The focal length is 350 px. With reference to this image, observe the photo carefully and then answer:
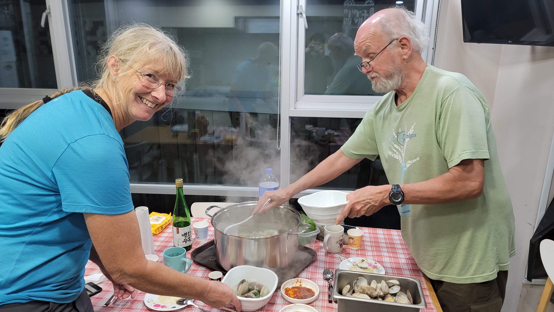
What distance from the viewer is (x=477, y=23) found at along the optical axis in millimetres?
1957

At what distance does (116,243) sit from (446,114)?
1168 mm

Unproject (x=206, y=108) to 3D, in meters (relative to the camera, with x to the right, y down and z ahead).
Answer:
(-0.64, -0.43, 3.16)

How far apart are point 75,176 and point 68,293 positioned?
409mm

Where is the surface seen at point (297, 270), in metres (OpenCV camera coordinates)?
(0.08, 0.46, 1.39)

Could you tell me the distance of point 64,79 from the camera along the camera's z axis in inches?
120

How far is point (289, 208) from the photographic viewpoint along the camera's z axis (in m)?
1.56

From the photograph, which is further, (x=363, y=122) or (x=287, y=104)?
(x=287, y=104)

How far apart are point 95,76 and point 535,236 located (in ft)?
11.4

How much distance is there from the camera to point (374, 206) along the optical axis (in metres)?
1.35

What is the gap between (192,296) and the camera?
1.06 metres

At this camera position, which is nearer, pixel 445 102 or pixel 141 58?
pixel 141 58

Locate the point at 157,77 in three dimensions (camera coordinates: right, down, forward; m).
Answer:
(-0.37, -0.24, 1.07)

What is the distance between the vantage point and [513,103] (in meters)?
1.96

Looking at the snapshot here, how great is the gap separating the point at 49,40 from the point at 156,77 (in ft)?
8.95

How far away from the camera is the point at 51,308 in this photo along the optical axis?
3.22ft

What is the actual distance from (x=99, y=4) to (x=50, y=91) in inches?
34.9

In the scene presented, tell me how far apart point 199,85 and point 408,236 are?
2265 millimetres

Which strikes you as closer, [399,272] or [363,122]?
[399,272]

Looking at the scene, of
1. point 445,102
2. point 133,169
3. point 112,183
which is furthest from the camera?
point 133,169

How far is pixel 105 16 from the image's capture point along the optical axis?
3105mm

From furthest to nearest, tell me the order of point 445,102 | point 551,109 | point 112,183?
1. point 551,109
2. point 445,102
3. point 112,183

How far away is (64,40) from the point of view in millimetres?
2979
